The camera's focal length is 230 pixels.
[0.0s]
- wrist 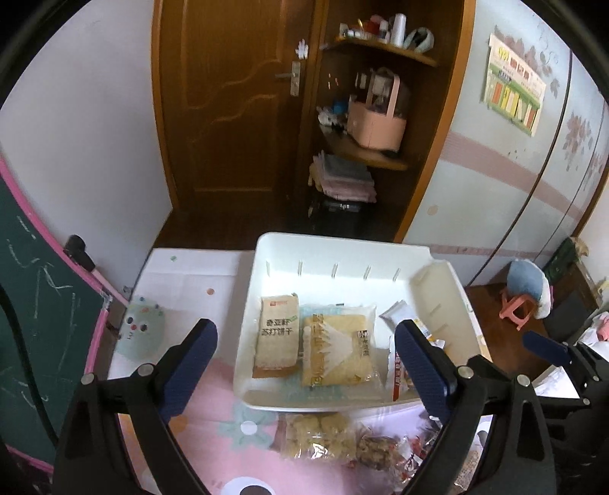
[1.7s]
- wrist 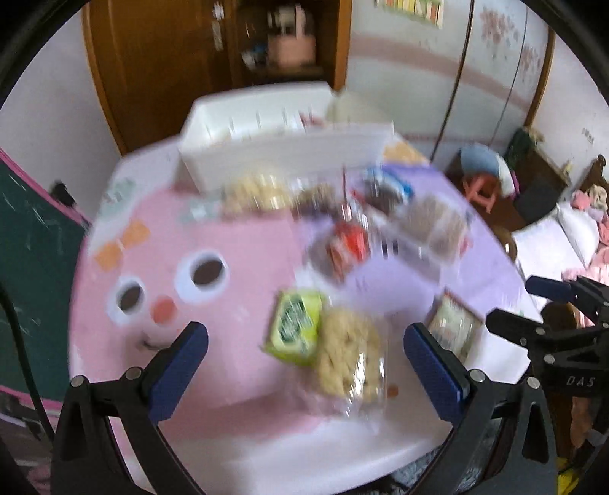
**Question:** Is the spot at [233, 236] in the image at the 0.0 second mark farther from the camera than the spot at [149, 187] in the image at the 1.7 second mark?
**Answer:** yes

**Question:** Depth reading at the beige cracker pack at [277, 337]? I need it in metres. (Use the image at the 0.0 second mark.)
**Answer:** 0.304

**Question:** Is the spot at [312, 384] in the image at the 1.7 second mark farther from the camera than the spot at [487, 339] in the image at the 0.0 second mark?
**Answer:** no

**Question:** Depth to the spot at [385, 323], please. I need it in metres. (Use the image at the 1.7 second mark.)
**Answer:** 0.222

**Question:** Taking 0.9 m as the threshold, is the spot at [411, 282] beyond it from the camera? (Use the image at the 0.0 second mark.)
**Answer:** no

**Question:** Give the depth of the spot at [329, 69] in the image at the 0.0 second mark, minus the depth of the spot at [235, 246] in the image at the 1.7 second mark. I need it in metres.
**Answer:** 0.619

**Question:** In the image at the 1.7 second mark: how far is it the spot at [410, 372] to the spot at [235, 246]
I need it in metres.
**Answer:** 0.240

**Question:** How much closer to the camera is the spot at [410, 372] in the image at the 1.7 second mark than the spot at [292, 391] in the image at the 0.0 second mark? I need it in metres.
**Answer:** 0.075

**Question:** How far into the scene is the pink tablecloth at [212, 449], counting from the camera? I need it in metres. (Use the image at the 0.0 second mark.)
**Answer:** 0.201

